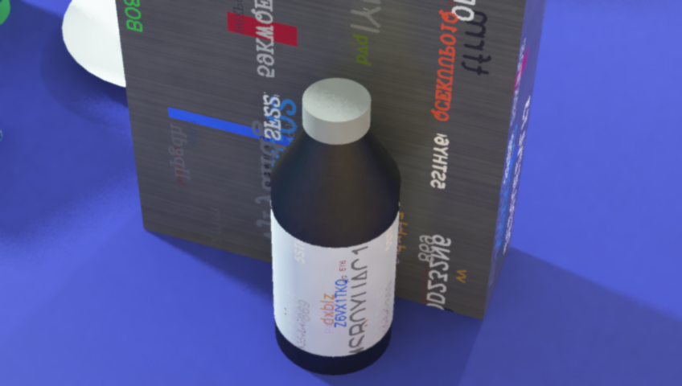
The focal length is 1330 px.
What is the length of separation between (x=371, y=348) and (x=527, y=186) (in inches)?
6.40

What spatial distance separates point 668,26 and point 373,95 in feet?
1.12

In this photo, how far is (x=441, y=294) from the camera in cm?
69.1

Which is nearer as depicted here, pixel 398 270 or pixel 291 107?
pixel 291 107

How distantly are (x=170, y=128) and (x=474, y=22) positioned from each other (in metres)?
0.18

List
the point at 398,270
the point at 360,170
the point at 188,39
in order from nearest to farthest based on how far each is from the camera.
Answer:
the point at 360,170
the point at 188,39
the point at 398,270

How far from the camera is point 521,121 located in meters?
0.64

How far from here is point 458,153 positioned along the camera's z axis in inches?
24.49

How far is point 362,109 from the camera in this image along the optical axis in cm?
57.7

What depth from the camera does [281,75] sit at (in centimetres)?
62.7

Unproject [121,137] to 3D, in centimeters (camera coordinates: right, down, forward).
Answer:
(-13.1, -3.3, 79.4)

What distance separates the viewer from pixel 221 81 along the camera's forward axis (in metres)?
0.64

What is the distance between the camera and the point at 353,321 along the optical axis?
25.20 inches

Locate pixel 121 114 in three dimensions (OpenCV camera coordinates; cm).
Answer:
(-13.3, -4.8, 81.0)

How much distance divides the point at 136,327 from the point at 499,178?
206 mm

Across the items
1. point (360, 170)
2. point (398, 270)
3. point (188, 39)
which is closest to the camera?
point (360, 170)

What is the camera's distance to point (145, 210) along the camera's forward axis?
0.73 m

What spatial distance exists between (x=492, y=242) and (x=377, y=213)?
0.269ft

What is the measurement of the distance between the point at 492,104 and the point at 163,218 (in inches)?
8.53

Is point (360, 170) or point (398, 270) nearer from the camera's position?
point (360, 170)

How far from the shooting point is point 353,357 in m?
0.66

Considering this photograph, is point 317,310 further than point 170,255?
No

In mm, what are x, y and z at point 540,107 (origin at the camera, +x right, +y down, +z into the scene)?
(123, -53, 820)
